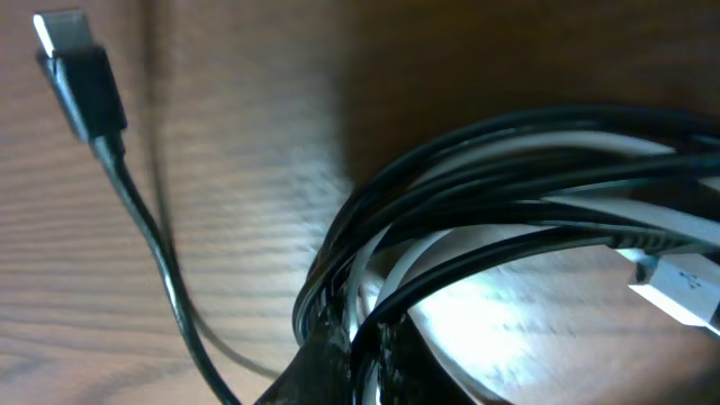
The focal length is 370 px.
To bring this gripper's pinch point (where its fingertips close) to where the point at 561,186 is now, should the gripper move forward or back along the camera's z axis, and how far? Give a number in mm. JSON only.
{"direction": "back", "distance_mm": 20}

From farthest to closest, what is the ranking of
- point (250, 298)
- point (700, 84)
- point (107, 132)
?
point (250, 298) → point (107, 132) → point (700, 84)

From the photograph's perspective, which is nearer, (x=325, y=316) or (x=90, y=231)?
(x=325, y=316)

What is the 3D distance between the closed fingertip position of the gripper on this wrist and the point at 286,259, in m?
0.03

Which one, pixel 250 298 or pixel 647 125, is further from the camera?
pixel 250 298

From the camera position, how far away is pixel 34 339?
15.3 centimetres

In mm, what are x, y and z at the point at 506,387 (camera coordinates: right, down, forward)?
(44, 55, 107)

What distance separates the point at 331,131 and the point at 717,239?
0.269ft

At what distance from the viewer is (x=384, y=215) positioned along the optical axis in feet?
0.28

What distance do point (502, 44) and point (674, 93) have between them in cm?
3.4

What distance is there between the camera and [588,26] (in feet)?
0.22

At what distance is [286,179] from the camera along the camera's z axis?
0.312ft

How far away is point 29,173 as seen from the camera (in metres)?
0.11

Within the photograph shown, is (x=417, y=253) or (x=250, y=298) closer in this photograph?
(x=417, y=253)

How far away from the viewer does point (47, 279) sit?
134 millimetres

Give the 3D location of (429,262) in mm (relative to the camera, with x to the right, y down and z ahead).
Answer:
(18, 16, 93)

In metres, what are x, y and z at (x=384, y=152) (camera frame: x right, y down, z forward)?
(0.006, -0.011, 0.086)

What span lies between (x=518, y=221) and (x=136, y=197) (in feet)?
0.33

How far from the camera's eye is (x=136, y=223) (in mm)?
106

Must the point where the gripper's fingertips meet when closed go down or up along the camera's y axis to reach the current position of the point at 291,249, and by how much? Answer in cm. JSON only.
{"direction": "up", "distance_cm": 2.1}

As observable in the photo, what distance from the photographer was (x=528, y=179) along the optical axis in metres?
0.08

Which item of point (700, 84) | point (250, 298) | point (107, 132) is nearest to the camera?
point (700, 84)

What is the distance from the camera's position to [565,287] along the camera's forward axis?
3.51 inches

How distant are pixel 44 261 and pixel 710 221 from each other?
19.6 cm

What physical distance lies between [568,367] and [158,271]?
12.8 centimetres

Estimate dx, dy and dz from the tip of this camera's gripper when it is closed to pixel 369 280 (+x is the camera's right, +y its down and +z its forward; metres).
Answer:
(0.004, -0.013, 0.005)

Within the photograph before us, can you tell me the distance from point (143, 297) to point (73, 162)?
1.96 inches
